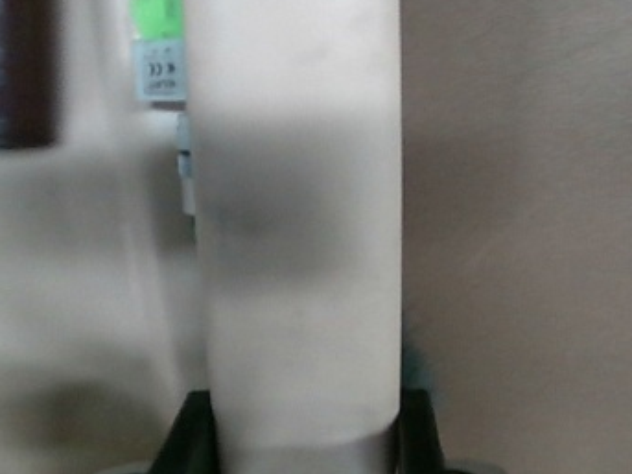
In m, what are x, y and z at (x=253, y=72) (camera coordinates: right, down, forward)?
(-0.010, -0.027, 0.118)

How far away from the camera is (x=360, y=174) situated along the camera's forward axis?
125 mm

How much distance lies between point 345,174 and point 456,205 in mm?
68

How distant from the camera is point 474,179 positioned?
0.593ft

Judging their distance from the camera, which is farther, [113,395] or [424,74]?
[113,395]

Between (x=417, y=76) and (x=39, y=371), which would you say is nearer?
(x=417, y=76)

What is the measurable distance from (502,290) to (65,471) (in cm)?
14.0

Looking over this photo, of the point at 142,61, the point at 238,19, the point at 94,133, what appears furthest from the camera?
the point at 94,133

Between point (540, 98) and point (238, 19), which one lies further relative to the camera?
point (540, 98)

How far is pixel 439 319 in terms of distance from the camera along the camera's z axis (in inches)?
7.50

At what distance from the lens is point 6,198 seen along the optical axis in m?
0.21

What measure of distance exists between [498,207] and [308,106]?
8.0 centimetres

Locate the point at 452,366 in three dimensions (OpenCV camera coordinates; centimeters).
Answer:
(3.7, 3.4, 19.2)

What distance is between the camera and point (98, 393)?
216 mm

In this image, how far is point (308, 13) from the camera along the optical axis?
11.4 cm

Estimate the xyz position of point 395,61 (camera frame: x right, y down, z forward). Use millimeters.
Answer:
(14, -32, 125)

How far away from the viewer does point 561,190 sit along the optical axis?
0.18 meters

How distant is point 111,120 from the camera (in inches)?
7.81

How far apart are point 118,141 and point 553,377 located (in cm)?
13.3

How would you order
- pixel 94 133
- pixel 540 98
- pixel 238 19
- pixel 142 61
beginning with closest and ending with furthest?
pixel 238 19 < pixel 142 61 < pixel 540 98 < pixel 94 133

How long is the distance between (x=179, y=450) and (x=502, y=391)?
0.09 meters

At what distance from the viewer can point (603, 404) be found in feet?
0.61

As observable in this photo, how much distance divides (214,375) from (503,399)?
0.283 ft
